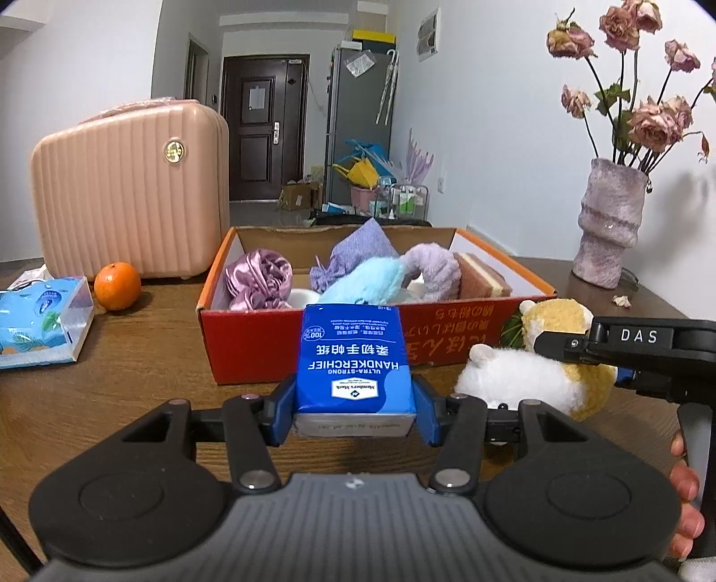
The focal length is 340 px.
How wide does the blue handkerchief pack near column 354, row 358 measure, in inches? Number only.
1.9

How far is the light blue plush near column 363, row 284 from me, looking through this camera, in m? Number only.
0.261

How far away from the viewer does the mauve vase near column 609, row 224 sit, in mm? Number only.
470

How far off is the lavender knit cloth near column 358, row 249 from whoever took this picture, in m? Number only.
0.414

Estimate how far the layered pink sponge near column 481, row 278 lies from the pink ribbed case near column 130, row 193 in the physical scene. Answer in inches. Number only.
16.7

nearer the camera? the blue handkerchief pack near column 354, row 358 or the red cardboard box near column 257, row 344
blue handkerchief pack

